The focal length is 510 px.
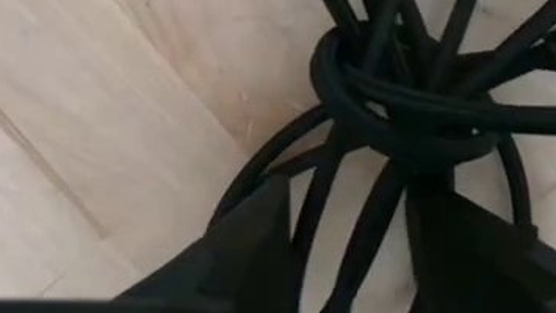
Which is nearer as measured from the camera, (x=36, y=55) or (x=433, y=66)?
(x=433, y=66)

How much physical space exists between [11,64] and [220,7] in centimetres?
6.1

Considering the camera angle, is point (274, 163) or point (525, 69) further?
point (274, 163)

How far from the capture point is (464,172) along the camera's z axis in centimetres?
12.6

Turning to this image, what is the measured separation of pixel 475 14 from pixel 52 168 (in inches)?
4.69

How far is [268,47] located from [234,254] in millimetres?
68

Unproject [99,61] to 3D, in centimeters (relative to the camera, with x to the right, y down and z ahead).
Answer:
(-4.7, -2.5, 13.4)

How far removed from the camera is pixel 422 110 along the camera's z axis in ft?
0.274

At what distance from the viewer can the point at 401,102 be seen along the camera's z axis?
0.085 meters

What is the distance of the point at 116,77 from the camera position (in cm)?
13.4

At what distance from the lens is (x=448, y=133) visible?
9.0 cm

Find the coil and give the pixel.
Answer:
(420, 91)

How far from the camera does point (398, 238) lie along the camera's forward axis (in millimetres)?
134

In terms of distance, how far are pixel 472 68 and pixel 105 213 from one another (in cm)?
10.4

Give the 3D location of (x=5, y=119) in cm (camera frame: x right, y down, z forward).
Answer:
(-7.6, -1.0, 14.2)

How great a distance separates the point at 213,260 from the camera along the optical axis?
0.069 m

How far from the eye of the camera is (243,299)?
0.205 ft

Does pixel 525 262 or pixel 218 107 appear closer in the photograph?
pixel 525 262
